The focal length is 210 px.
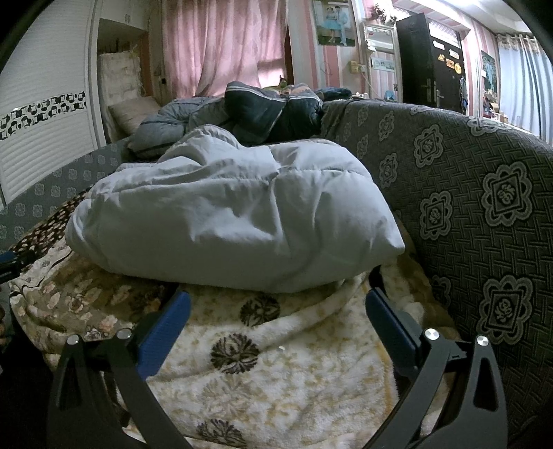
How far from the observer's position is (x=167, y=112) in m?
1.266

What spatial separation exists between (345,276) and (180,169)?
0.247 meters

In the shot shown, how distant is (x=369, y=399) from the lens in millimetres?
126

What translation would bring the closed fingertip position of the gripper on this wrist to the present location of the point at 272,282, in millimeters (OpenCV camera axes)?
(-7, 27, 114)

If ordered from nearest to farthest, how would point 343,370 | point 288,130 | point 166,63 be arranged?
1. point 343,370
2. point 288,130
3. point 166,63

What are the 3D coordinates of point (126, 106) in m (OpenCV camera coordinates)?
(-1.491, -1.196, 1.442)

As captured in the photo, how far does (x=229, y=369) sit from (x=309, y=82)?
7.671 feet

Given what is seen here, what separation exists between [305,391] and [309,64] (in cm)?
240.1

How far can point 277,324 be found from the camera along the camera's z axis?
197 mm

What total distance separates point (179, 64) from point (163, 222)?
2411 mm

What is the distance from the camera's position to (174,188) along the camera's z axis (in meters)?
0.238

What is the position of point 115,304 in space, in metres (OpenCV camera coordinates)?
(-0.250, 0.118, 0.242)

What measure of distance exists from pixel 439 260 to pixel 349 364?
189 mm

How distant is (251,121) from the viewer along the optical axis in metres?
1.052

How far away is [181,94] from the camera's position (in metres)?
1.810

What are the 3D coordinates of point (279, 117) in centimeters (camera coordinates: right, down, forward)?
(0.9, -61.6, 107.0)

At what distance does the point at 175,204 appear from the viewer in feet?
0.759

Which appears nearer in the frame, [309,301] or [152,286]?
[309,301]

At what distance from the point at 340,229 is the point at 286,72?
2.290 meters

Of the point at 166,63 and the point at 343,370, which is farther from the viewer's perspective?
the point at 166,63

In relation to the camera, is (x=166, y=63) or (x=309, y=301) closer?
(x=309, y=301)

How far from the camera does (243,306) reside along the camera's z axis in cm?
24.7

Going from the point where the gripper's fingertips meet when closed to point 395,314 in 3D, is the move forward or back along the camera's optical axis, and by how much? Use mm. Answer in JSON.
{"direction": "back", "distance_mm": 52}

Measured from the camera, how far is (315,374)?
160 mm

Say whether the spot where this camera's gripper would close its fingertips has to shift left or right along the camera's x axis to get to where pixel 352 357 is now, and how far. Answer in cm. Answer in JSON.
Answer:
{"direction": "right", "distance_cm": 7.0}

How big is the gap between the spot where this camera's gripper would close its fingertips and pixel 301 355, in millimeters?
104

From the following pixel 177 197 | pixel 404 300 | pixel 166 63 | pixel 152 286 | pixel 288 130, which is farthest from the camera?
pixel 166 63
